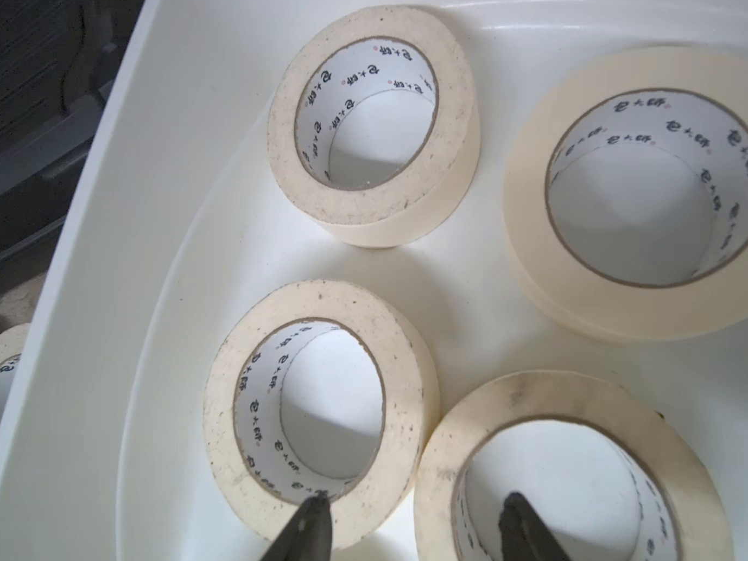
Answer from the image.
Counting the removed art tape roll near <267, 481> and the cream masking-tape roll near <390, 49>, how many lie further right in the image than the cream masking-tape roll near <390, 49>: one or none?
None
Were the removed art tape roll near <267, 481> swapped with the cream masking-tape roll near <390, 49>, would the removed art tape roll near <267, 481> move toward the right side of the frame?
Yes
